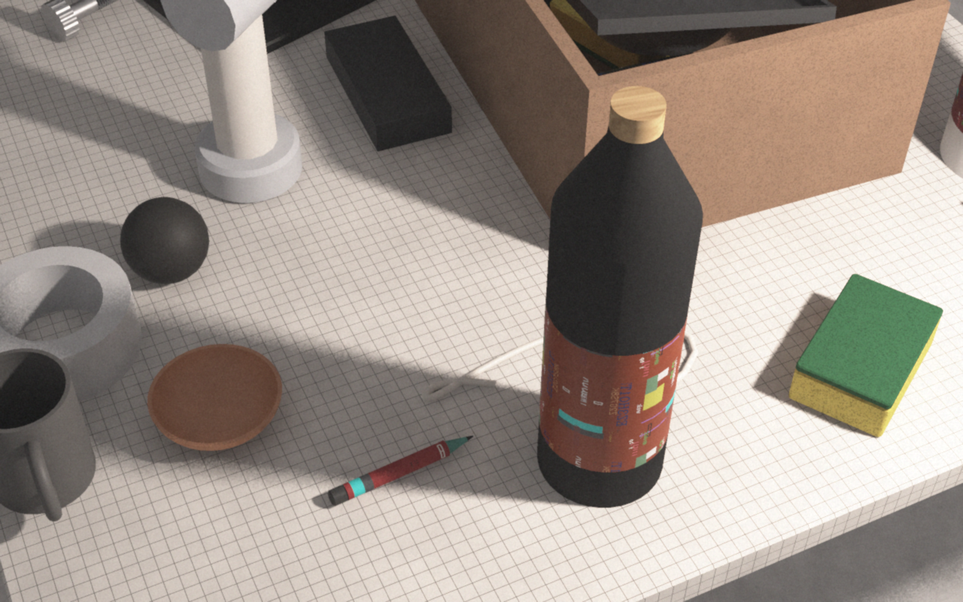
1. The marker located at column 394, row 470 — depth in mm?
972 mm, roughly.
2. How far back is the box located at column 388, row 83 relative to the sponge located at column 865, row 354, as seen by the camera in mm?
Roughly 224 mm farther from the camera.
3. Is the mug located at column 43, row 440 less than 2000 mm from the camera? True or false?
true
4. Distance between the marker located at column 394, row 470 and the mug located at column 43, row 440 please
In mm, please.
It comes to 230 mm.
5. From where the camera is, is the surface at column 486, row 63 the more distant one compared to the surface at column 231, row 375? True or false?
true
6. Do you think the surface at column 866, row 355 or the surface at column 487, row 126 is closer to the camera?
Going with the surface at column 866, row 355.
